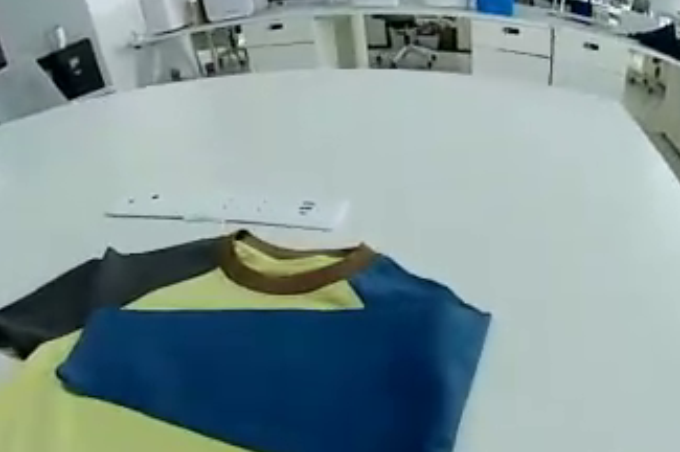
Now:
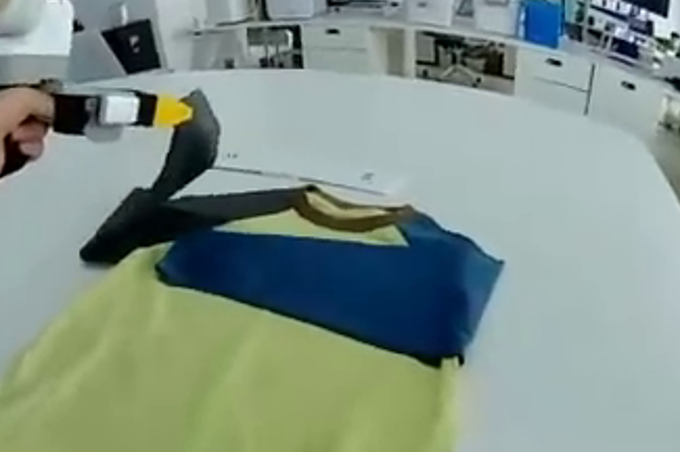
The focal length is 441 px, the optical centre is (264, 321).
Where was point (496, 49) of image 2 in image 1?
[449, 23]
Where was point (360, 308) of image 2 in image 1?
[302, 417]
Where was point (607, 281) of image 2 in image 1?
[619, 315]
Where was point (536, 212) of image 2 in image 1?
[522, 227]
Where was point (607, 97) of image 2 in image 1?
[571, 61]
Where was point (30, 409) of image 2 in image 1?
out of view
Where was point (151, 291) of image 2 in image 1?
[55, 406]
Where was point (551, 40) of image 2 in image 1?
[505, 8]
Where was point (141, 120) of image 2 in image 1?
moved
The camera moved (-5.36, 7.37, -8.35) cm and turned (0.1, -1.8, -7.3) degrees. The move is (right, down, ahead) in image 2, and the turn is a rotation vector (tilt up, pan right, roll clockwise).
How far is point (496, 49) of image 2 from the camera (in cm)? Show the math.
Match in image 1: (449, 23)
Lens distortion: too large to triangulate
Estimated depth ≈ 342.9 cm
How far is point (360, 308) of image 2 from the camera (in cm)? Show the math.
Match in image 1: (302, 417)
Lens distortion: small
Without the rotation = (302, 417) rotated by (-0.1, 1.8, 7.3) degrees = (303, 423)
Parallax in y = 423 - 308 = 115 px
Pixels from centre = 423 - 321 = 102 px
Depth = (focal length × move down - pixels from centre × move ahead) / parallax = (441 × 7.37 - 102 × (-8.35)) / 115 = (3250.17 - (-851.7)) / 115 = 4101.87 / 115 = 35.7 cm
